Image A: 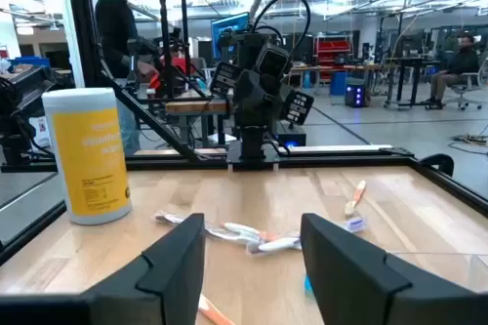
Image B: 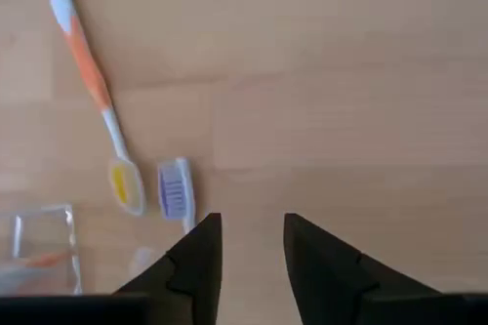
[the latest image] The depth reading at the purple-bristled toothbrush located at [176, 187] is 17.4 cm.
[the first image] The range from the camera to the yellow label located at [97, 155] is 48.8 cm.
